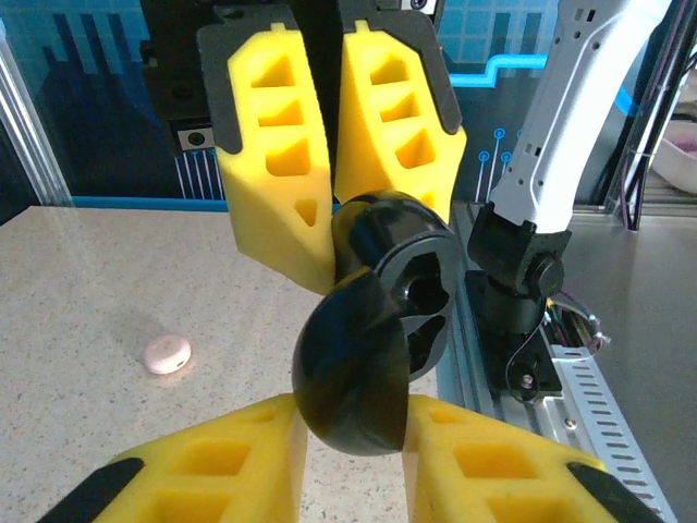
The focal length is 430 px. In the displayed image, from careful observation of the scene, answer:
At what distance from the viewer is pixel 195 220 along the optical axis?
71.5 cm

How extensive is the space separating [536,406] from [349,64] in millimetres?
393

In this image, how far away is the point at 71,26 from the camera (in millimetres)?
647

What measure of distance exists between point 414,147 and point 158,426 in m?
0.39

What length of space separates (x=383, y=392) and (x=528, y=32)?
67.6 centimetres

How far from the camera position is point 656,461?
36.1cm

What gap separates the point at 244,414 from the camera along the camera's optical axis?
75mm

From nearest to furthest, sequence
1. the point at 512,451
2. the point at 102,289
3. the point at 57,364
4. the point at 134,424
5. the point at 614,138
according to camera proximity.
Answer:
1. the point at 512,451
2. the point at 134,424
3. the point at 57,364
4. the point at 102,289
5. the point at 614,138

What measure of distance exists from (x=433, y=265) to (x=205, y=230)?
2.146 ft

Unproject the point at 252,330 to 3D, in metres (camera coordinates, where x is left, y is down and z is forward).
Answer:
(0.112, 0.081, 0.494)

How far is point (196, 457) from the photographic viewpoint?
6.5cm

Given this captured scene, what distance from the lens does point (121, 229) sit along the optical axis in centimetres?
69.3

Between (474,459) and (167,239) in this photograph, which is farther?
(167,239)

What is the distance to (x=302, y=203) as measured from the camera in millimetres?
95

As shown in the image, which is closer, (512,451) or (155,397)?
(512,451)

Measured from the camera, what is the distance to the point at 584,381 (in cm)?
42.3

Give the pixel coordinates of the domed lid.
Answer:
[354,376]

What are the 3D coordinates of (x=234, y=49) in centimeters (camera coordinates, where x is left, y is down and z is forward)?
(2.8, -5.2, 10.3)
